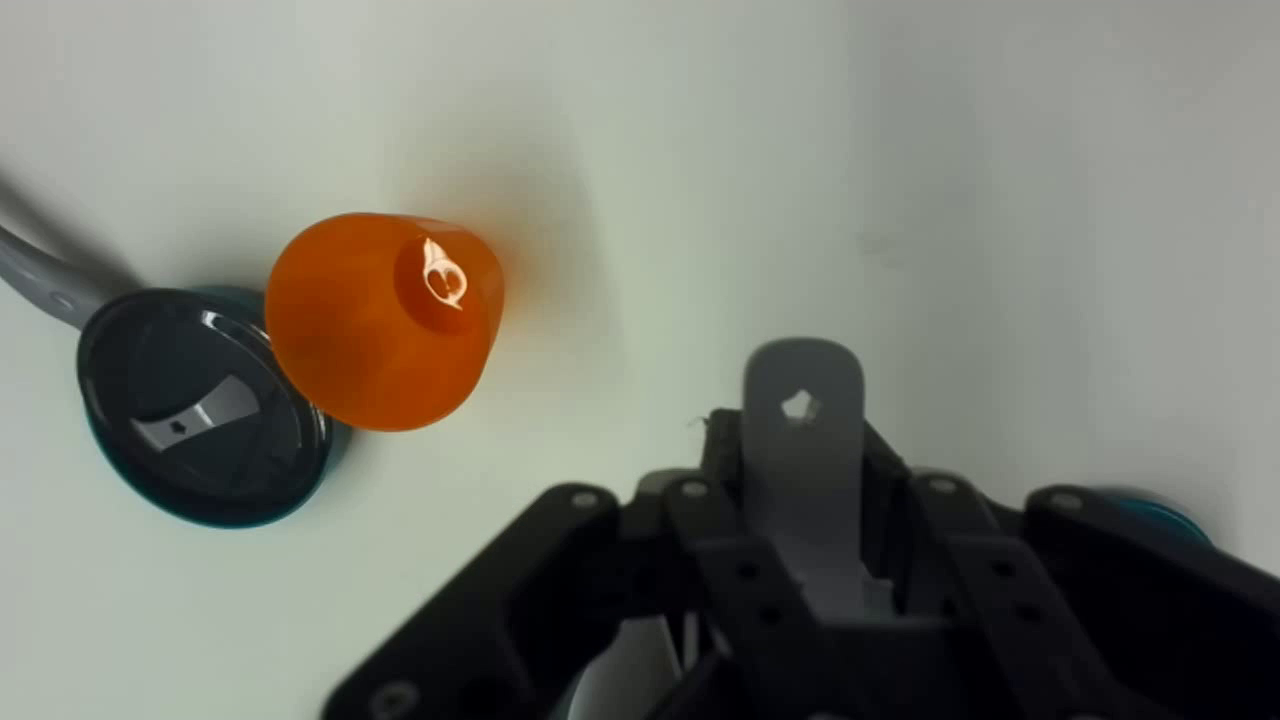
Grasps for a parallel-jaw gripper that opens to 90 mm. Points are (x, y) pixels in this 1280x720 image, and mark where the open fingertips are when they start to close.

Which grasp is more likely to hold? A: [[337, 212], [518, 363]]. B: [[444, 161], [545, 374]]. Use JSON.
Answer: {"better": "A", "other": "slips"}

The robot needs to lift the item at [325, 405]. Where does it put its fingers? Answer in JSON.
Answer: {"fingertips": [[376, 199], [490, 380]]}

